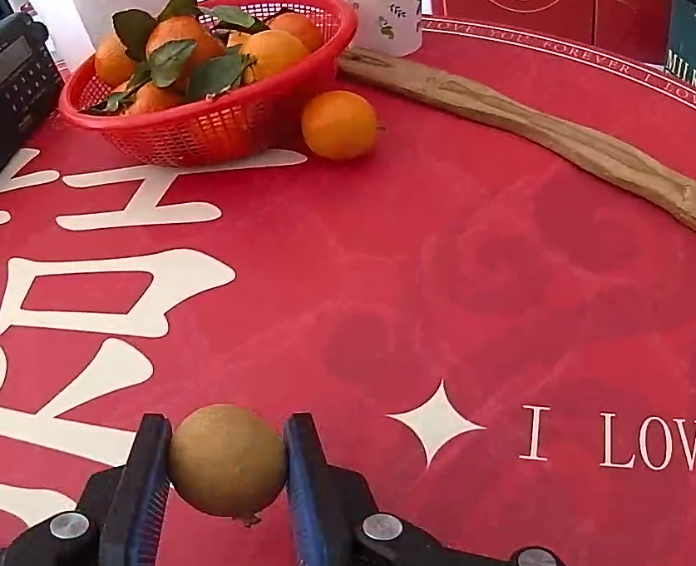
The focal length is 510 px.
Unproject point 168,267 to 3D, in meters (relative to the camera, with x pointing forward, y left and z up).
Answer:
(0.211, 0.077, 0.007)

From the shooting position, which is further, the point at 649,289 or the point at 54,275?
the point at 54,275

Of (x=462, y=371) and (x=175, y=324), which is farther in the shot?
(x=175, y=324)

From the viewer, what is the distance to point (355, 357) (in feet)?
0.57

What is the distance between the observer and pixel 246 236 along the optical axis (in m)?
0.22

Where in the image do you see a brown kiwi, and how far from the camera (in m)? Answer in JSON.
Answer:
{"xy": [229, 459], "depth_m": 0.099}

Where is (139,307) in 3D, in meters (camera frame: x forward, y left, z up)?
(0.198, 0.085, -0.010)

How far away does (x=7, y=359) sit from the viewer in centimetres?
18.6

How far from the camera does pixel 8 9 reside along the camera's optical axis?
1.43 meters

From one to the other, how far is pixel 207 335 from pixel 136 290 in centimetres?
4.5

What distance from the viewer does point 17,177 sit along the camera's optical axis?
0.952ft

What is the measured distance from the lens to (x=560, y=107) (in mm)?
261

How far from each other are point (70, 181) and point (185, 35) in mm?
122

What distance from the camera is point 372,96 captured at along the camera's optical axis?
0.28m

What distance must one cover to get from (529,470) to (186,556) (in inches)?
4.12

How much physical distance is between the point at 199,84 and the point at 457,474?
7.61 inches

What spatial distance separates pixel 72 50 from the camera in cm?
34.0

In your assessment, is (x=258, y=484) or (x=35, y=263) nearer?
(x=258, y=484)

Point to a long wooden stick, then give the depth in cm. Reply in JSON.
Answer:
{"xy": [597, 170], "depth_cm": 21.6}
